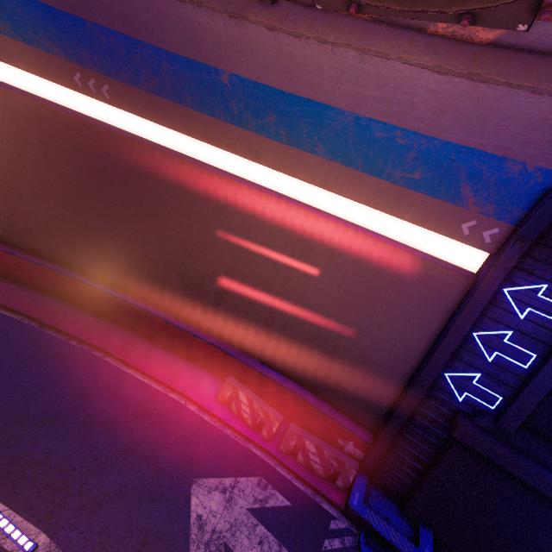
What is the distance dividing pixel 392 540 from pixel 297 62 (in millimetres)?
12732

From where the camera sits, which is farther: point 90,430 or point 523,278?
point 90,430

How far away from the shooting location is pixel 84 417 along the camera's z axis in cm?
820

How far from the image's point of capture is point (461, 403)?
8.00m

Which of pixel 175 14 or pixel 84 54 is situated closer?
pixel 175 14

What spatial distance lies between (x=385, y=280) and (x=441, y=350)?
253cm

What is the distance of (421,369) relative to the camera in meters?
8.34

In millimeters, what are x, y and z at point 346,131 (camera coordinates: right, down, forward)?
(1924, -3954, 7555)

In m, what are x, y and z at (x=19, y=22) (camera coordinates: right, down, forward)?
(-8.32, -8.20, 8.95)

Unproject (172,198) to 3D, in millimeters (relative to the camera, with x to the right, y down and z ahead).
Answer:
(-4055, -3037, 10859)

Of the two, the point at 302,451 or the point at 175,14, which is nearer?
the point at 175,14

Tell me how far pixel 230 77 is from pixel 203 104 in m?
1.58

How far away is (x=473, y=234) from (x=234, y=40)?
7833 mm

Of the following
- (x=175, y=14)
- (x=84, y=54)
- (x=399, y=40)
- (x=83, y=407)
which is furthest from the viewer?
(x=84, y=54)

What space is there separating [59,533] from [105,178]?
36.0 ft

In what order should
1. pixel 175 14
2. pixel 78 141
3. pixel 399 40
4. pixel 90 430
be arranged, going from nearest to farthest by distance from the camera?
pixel 399 40 → pixel 175 14 → pixel 90 430 → pixel 78 141

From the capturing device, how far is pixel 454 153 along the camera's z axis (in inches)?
257

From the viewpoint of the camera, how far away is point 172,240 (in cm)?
1128

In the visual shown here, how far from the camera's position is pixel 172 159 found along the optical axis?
10391 mm

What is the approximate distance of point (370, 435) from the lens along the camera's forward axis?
9.73 metres

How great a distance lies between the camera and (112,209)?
11.4 m

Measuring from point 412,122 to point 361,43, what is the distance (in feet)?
6.67

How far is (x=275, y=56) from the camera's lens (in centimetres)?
652
